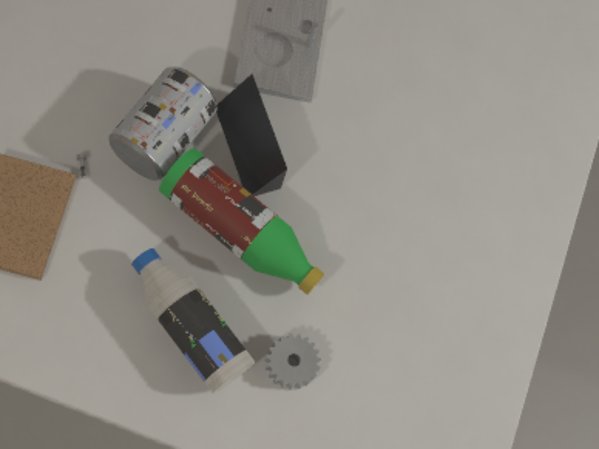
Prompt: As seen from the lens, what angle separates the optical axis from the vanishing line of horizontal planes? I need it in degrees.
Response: 70 degrees

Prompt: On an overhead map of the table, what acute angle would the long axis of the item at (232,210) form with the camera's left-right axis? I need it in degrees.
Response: 39 degrees

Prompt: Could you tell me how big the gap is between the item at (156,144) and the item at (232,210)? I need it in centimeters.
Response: 0.6 cm

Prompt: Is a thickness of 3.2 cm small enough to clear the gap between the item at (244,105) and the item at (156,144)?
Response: no

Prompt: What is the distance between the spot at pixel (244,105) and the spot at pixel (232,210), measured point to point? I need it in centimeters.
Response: 13.8 cm

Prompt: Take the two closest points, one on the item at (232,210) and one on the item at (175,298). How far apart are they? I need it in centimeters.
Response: 5.2 cm

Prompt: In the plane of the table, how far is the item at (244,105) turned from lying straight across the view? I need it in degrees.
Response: 70 degrees

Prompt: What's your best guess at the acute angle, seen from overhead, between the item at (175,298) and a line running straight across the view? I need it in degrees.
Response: 52 degrees

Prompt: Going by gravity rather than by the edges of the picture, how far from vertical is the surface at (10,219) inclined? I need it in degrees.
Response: 90 degrees

